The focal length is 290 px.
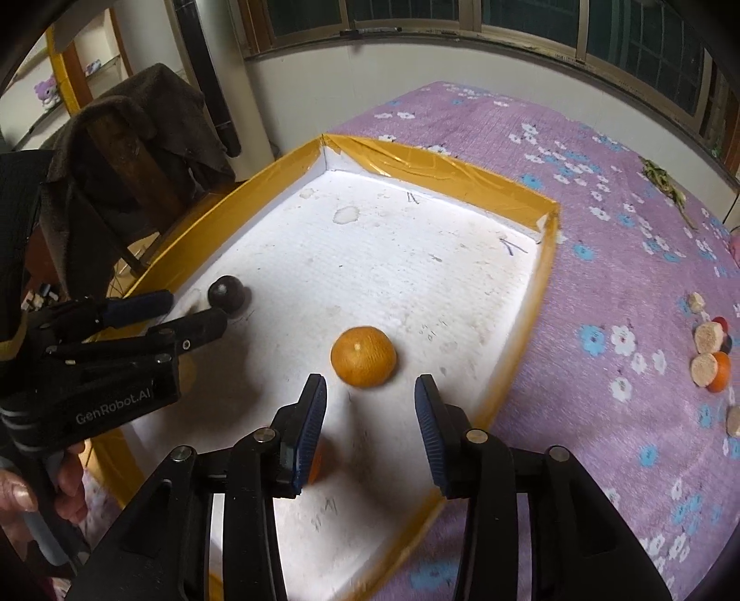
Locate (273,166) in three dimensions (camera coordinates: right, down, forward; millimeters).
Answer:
(-83, -124, 216)

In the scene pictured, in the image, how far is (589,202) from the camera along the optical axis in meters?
0.220

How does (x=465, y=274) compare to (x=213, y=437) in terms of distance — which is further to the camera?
(x=465, y=274)

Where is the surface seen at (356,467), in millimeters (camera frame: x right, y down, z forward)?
(-5, 79, 125)

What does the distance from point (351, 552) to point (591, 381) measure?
16.6 centimetres

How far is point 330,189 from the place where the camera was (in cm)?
24.7

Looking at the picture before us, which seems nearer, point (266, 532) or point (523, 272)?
point (266, 532)

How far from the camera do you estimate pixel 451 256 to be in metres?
0.191

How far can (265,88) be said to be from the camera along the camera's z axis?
1.331 meters

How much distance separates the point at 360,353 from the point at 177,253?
0.161 m

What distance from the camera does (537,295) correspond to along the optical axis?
13.0cm

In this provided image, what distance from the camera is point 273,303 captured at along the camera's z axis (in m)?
0.183

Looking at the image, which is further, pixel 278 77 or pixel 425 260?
pixel 278 77

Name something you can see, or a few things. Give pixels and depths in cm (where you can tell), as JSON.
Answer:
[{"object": "tray", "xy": [444, 162], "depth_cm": 19.9}, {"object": "purple flowered cloth", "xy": [625, 259]}, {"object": "orange", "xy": [364, 356], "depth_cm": 13.1}]

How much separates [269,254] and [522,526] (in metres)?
0.245

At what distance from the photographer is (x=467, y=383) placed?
5.62 inches

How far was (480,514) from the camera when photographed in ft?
0.142

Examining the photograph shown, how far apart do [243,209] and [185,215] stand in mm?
735
